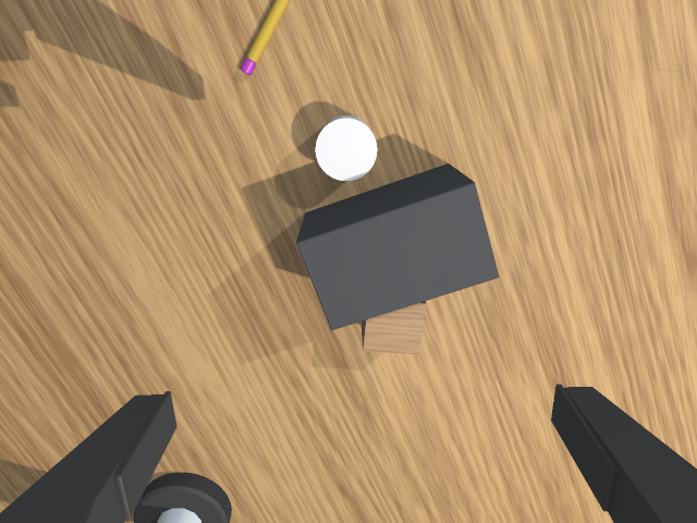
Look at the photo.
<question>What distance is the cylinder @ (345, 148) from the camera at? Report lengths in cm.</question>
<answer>I'd estimate 33.2 centimeters.</answer>
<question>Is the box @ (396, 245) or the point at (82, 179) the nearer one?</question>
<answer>The box @ (396, 245) is the nearer one.</answer>
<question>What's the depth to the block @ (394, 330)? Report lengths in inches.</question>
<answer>Around 14.5 inches.</answer>
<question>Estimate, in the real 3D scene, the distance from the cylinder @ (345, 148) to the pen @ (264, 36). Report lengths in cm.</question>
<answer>About 9.4 centimeters apart.</answer>
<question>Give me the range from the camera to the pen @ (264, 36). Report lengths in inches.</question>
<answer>Around 13.0 inches.</answer>
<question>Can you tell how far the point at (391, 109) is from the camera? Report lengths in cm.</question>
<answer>I'd estimate 35.6 centimeters.</answer>
